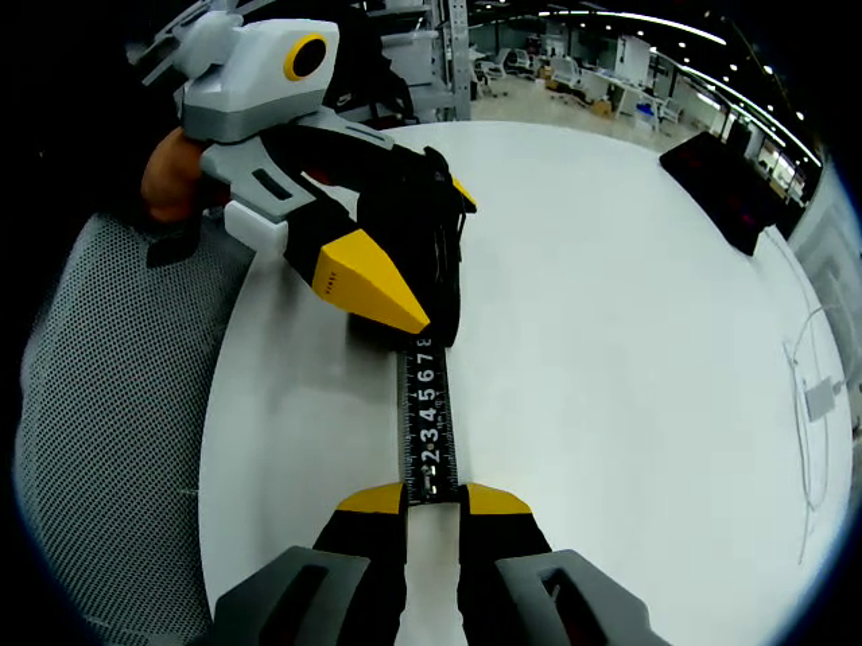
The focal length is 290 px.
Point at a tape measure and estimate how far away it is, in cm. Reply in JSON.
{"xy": [428, 467], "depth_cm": 11.1}
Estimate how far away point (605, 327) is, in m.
0.160
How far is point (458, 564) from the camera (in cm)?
10.6
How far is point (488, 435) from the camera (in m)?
0.137
